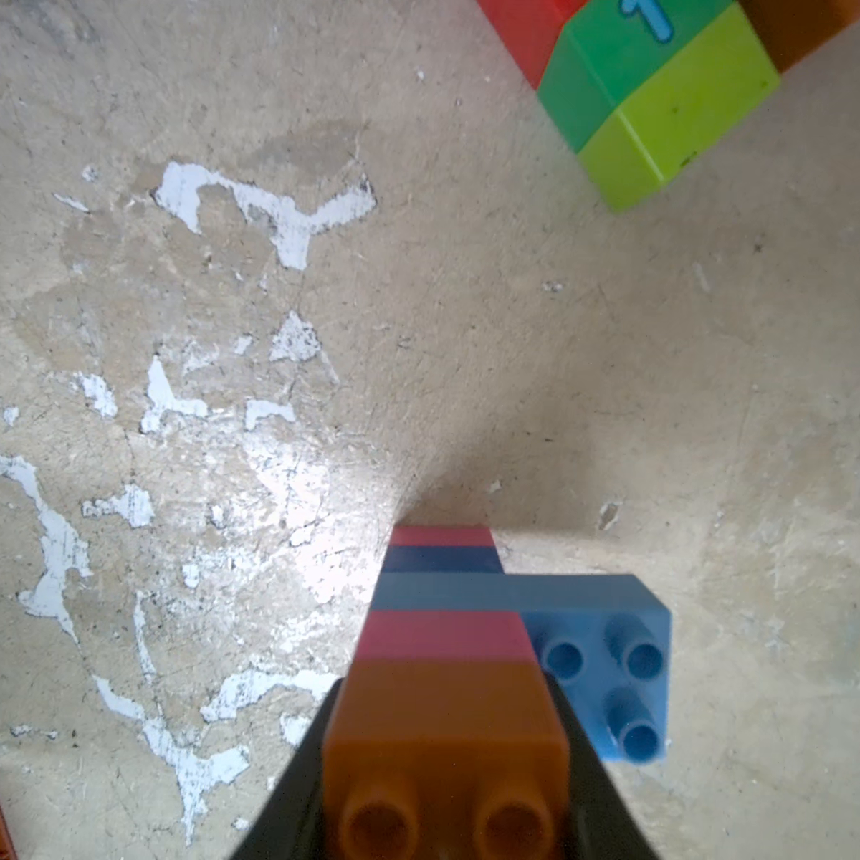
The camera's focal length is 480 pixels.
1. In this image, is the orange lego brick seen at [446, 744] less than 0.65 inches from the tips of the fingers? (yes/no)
No
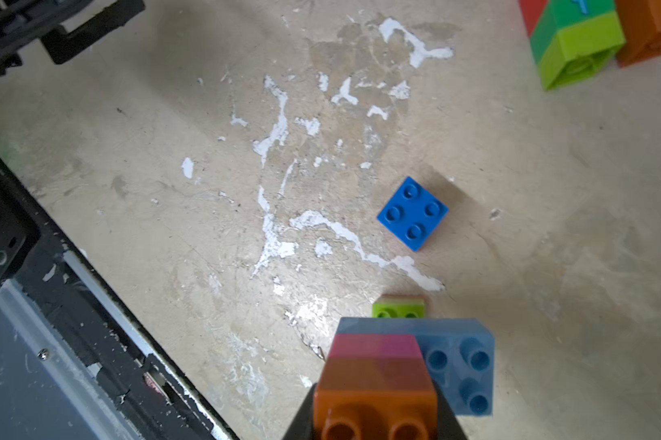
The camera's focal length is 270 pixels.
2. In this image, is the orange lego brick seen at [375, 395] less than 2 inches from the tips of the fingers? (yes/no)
Yes
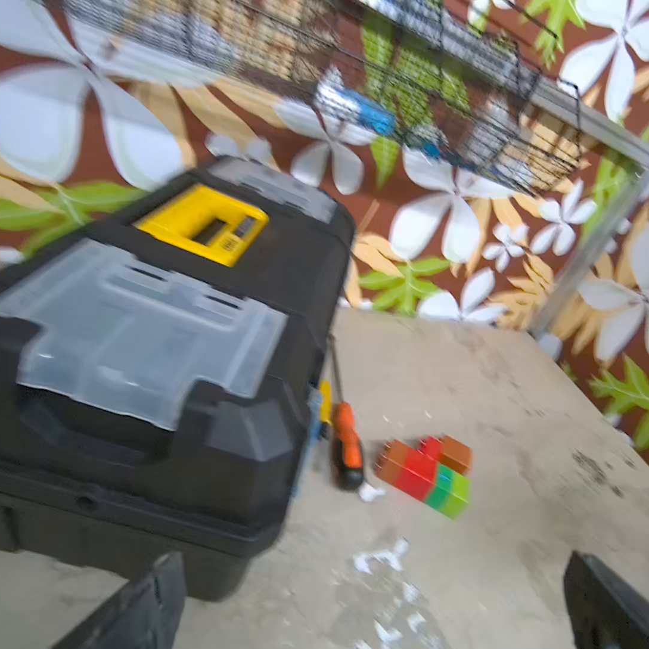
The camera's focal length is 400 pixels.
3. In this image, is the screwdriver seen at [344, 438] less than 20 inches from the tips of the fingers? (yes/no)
Yes
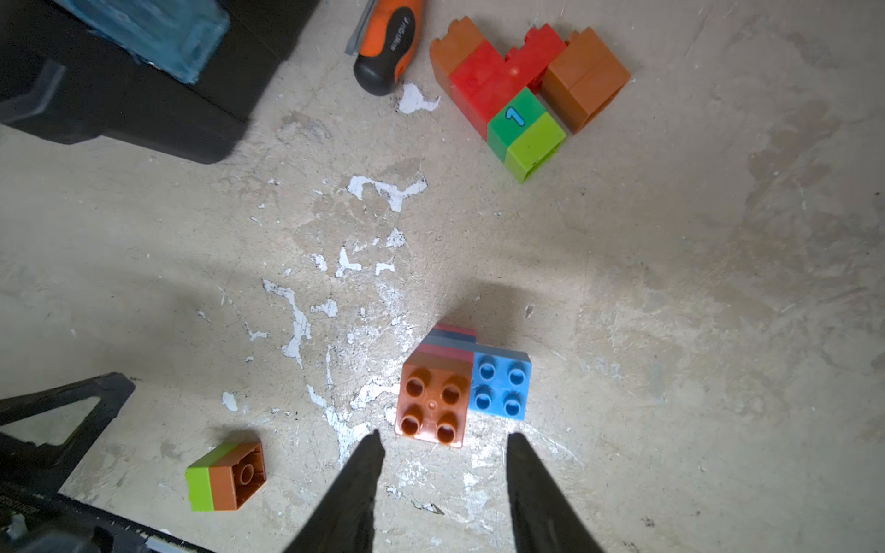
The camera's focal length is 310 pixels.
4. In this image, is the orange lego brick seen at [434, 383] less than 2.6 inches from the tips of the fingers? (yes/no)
Yes
